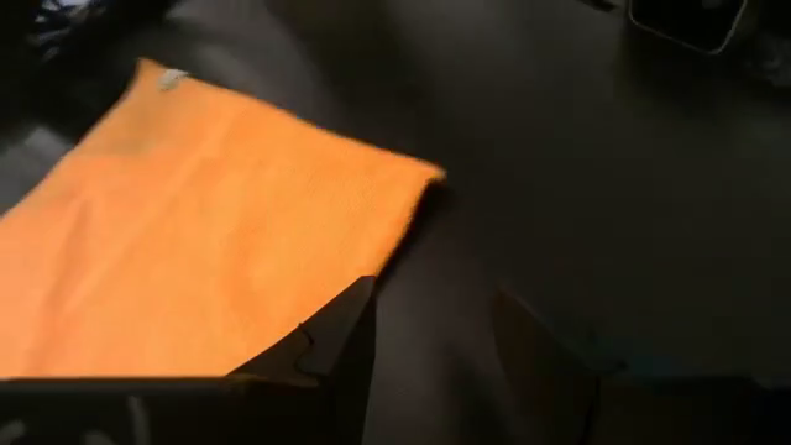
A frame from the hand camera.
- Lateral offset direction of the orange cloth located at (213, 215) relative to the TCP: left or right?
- left
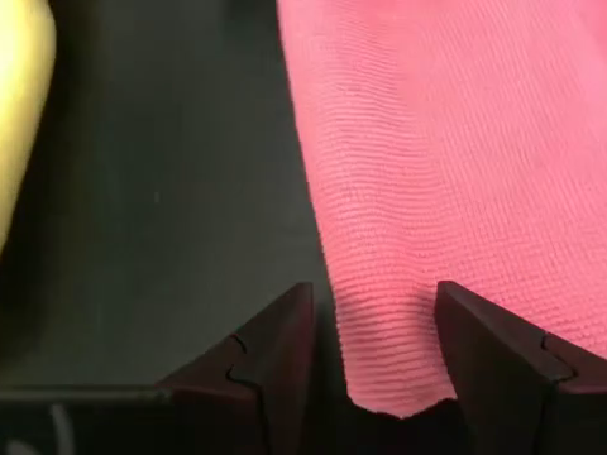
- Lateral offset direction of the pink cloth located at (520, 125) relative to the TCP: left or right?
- right
